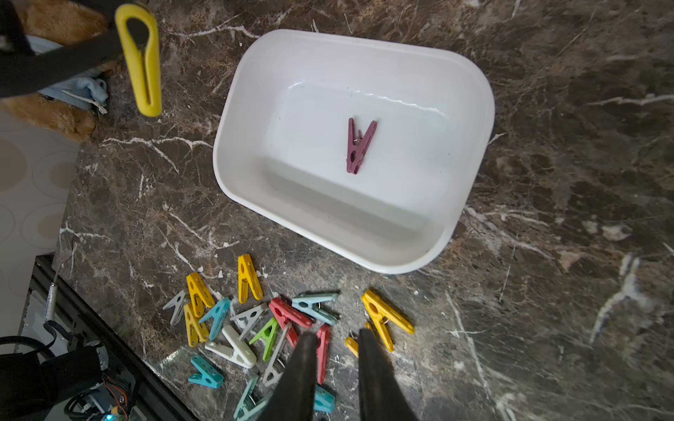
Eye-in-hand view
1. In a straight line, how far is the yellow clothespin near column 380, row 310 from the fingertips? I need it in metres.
0.15 meters
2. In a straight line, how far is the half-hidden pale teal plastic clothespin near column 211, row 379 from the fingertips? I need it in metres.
0.31 meters
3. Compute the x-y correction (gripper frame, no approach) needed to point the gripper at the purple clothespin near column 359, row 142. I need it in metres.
right: 0.02 meters and up: 0.03 meters
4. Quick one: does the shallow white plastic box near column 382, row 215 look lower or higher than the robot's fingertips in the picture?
higher
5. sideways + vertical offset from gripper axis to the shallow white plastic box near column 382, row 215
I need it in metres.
right: 0.05 meters and down: 0.03 meters
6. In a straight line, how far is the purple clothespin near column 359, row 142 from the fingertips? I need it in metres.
0.20 meters
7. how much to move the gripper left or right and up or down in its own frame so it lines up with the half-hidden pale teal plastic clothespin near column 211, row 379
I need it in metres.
left: 0.16 meters and down: 0.24 meters
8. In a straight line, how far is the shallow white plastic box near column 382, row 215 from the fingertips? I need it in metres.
0.16 meters
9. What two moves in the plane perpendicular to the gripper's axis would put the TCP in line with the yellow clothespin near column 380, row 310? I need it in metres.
right: 0.04 meters and down: 0.10 meters
